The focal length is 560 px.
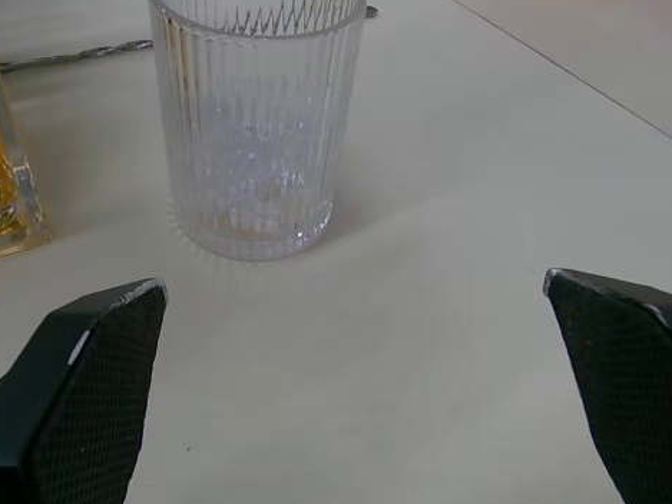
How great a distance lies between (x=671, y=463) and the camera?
0.237 feet

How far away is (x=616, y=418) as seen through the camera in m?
0.08

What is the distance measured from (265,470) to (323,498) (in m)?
0.02

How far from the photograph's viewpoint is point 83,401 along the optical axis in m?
0.07

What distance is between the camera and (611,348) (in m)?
0.09

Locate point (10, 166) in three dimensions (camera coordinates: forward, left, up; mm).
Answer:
(190, 114, 30)

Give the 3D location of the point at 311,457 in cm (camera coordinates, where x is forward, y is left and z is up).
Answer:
(17.0, 0.8, -6.2)

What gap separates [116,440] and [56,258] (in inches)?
6.12

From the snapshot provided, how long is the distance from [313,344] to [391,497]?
2.25 inches

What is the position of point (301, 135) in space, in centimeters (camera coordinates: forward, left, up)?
(18.5, 1.1, 3.8)

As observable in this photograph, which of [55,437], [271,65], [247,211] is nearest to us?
[55,437]

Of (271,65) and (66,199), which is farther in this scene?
(66,199)

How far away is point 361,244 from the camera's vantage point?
0.23 m

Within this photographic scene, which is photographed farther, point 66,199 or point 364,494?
point 66,199

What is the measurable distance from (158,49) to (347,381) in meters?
0.12

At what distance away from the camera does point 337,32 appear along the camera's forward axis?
16.3 centimetres

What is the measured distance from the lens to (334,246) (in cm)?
23.1

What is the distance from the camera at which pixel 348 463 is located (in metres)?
0.17

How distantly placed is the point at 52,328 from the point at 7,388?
1.0 centimetres

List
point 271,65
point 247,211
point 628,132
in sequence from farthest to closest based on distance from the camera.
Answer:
point 628,132 → point 247,211 → point 271,65

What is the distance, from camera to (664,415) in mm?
73
